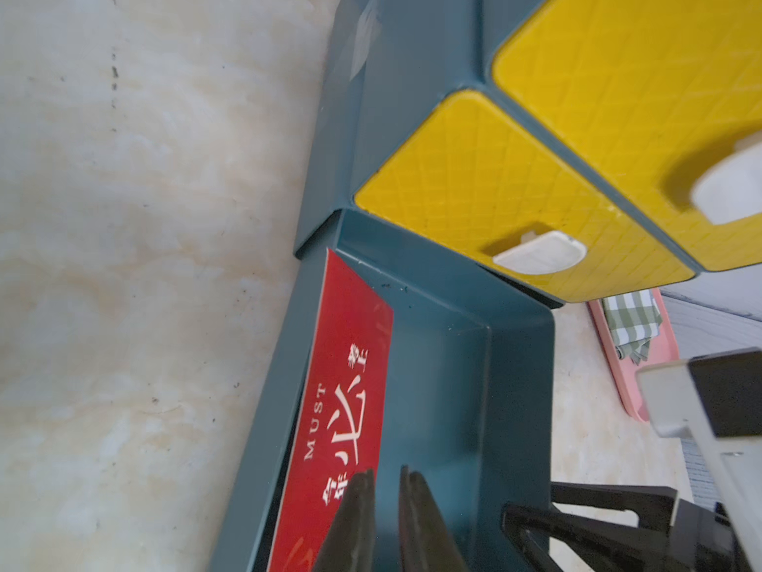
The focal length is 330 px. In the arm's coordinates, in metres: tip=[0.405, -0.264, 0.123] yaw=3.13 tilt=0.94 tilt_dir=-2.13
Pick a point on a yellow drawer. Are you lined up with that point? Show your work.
Yellow drawer: at (472, 185)
Going straight down, the gripper lands at: (307, 456)
Gap right in the picture ≈ 0.032 m
Gap up in the picture ≈ 0.093 m
Picture right, in the arm's axes = (cos(yaw), sin(yaw)) = (cos(3.13), sin(3.13)) = (-1.000, 0.012)
Picture up, in the arm's axes = (-sin(yaw), cos(yaw)) = (-0.012, -1.000)
Move = gap right × picture right + gap up × picture up = 0.032 × (-1.000, 0.012) + 0.093 × (-0.012, -1.000) = (-0.033, -0.093) m
New position = tip + move = (0.405, -0.264) + (-0.033, -0.093) = (0.372, -0.357) m
Length of the move = √((-0.033)² + (-0.093)²) = 0.099 m
Lined up (within 0.02 m)? 0.099 ≥ 0.02, so no
